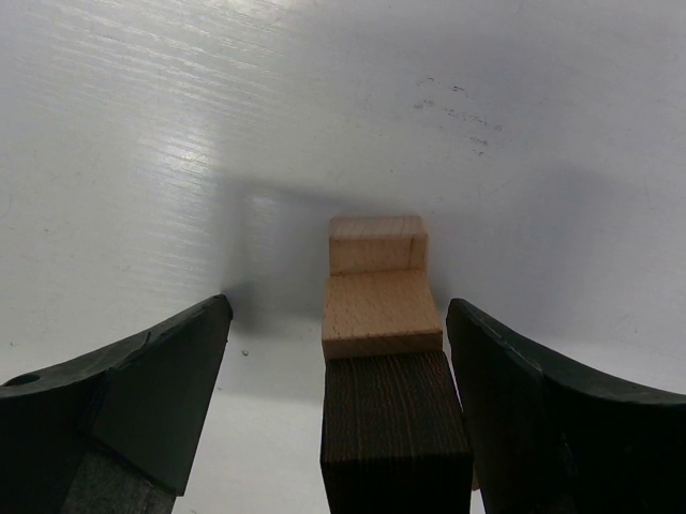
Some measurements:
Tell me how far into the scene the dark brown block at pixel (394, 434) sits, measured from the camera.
I'd say 84 millimetres.

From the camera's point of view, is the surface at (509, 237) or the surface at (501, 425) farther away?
The surface at (509, 237).

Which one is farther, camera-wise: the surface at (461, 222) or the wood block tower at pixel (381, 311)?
My answer is the surface at (461, 222).

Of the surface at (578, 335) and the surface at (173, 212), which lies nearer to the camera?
The nearer one is the surface at (173, 212).

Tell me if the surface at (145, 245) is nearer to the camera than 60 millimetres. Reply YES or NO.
NO

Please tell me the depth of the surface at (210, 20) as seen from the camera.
Its depth is about 109 millimetres.

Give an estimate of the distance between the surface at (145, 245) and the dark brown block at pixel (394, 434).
approx 103 millimetres

